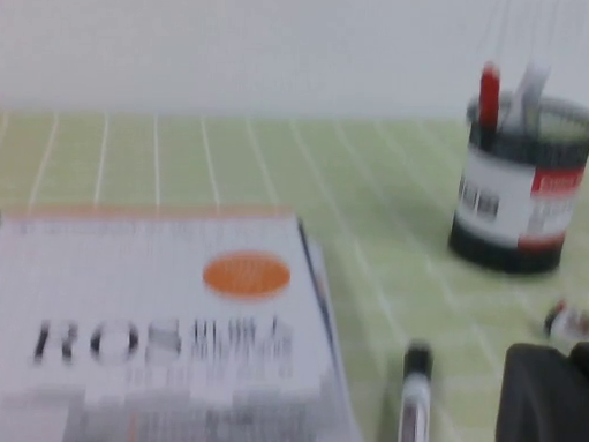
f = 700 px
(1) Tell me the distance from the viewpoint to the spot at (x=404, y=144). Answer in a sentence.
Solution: The distance from the camera to the spot at (x=404, y=144) is 73.2 cm.
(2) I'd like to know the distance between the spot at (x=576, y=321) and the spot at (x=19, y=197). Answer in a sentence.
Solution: The distance of the spot at (x=576, y=321) from the spot at (x=19, y=197) is about 43.2 cm.
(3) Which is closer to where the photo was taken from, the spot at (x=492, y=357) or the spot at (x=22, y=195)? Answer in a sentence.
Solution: Looking at the spot at (x=492, y=357) and the spot at (x=22, y=195), what sits nearer the lens is the spot at (x=492, y=357).
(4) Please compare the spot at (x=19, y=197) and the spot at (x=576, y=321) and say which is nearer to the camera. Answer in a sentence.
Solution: Depth-wise, of the spot at (x=19, y=197) and the spot at (x=576, y=321), the nearer is the spot at (x=576, y=321).
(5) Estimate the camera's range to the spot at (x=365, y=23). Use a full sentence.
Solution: The distance between the camera and the spot at (x=365, y=23) comes out to 75.1 cm.
